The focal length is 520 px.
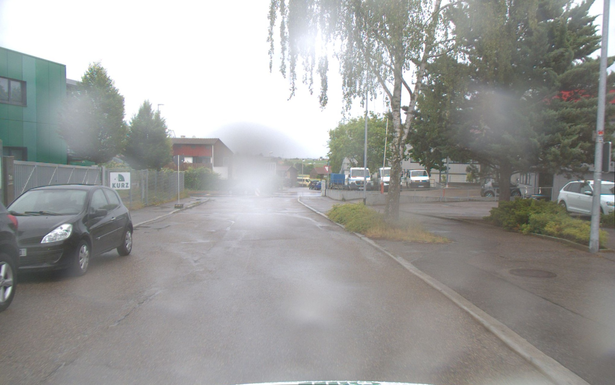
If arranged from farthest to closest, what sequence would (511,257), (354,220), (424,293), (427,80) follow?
(354,220) → (427,80) → (511,257) → (424,293)

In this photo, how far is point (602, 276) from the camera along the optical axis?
8340 mm

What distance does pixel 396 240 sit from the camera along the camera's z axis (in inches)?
537

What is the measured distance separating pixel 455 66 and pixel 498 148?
124 inches

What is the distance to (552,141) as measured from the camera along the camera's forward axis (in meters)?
15.2

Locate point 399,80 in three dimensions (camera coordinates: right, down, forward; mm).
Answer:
(2658, -3158, 15727)

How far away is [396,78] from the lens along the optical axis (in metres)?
14.1

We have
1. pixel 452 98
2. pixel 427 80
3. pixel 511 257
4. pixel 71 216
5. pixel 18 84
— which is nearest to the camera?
pixel 71 216

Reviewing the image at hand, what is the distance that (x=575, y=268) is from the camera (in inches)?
355

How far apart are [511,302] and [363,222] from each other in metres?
10.0

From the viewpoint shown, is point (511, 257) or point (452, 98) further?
point (452, 98)

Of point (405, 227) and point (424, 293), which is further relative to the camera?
point (405, 227)

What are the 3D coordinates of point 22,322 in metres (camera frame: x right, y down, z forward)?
(-3.32, 1.45, 5.93)

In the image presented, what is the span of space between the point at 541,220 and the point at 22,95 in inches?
1258

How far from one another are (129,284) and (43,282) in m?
1.42

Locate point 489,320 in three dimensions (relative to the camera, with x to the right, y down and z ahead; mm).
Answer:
(2003, 1407, 5838)

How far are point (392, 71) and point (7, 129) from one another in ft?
89.6

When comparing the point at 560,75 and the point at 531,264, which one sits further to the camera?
the point at 560,75

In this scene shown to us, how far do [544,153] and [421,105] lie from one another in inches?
171

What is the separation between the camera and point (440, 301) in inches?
275

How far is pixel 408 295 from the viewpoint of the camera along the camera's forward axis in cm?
726

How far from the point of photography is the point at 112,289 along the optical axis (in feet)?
25.0

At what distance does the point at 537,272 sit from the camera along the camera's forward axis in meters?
8.59
